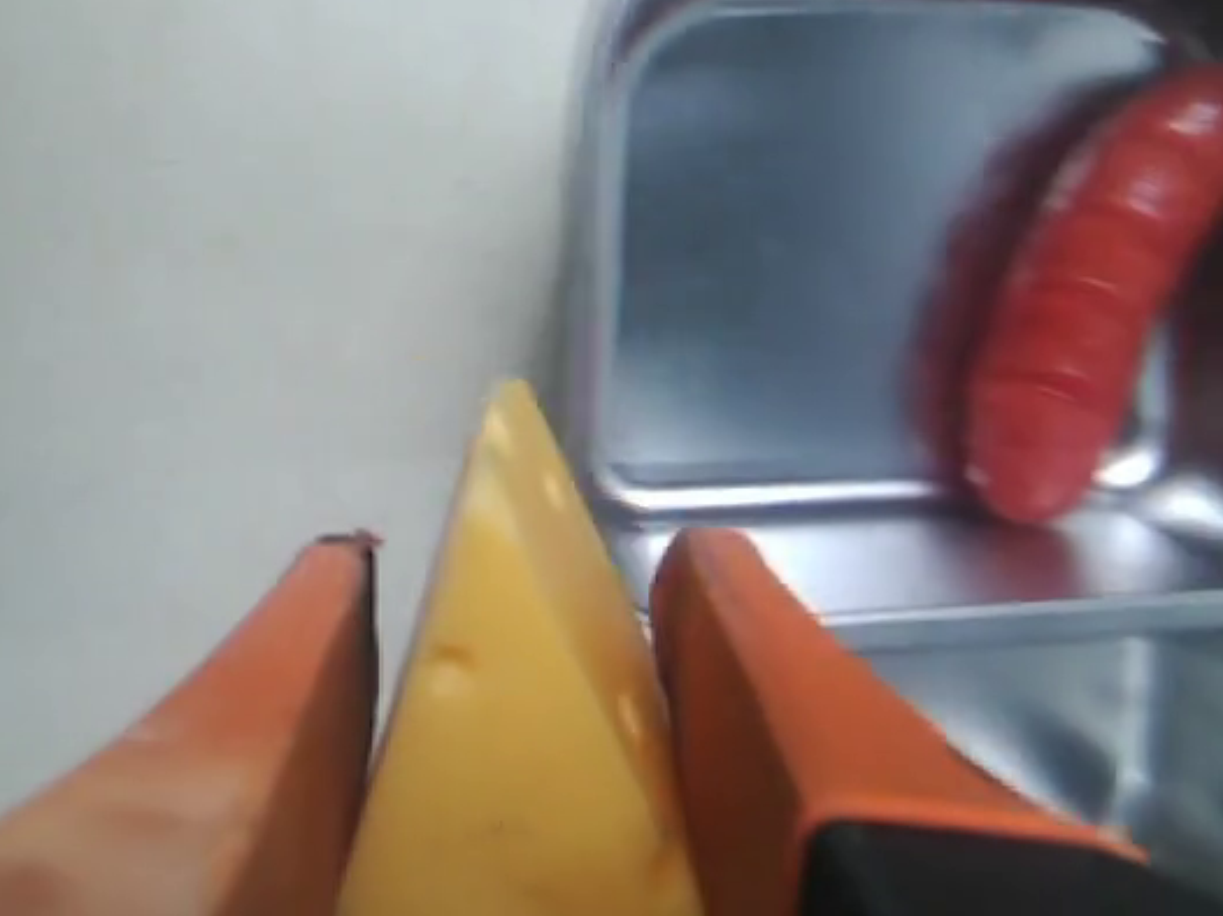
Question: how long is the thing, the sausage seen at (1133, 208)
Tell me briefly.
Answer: Maybe 9.3 cm.

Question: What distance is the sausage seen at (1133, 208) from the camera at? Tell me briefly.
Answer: About 21.5 cm.

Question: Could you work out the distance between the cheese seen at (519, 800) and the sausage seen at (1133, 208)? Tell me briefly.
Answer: Around 17.5 cm, point to point.

